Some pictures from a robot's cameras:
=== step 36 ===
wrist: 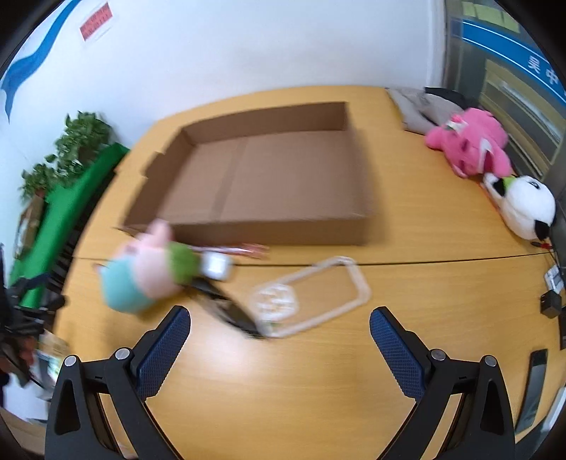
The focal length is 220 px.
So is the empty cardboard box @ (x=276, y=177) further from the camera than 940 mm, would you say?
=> no
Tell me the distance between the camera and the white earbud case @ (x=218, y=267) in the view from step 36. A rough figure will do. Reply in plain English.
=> Around 313 mm.
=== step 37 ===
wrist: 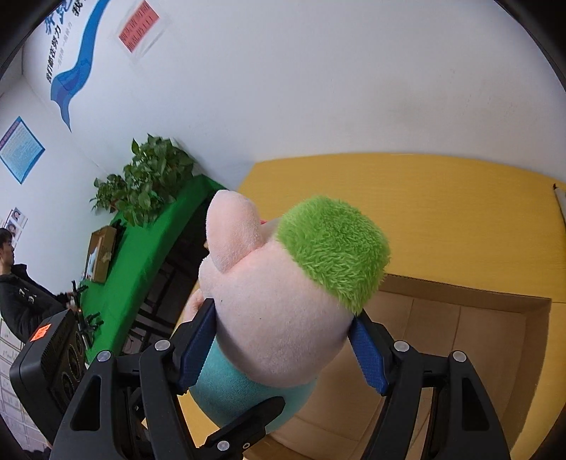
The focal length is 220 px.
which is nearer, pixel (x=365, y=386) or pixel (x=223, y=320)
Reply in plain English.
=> Pixel (x=223, y=320) is closer.
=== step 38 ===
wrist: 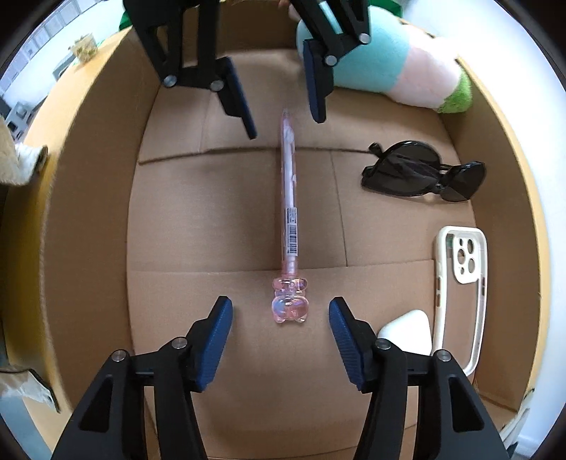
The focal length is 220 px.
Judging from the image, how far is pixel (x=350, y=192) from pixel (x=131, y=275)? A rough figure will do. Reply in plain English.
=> Roughly 197 mm in a straight line.
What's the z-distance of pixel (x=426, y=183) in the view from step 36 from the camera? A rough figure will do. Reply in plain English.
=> Somewhere near 352 mm.
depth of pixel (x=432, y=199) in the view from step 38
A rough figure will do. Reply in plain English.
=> Roughly 175 mm.
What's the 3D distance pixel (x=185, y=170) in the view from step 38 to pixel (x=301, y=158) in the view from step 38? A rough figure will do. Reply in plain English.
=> I get 100 mm.
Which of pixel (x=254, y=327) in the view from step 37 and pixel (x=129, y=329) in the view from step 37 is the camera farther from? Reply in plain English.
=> I think pixel (x=129, y=329) in the view from step 37.
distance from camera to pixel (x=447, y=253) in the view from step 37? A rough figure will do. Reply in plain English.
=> Roughly 322 mm.
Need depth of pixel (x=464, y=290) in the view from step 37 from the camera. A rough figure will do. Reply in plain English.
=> I'd say 231 mm.
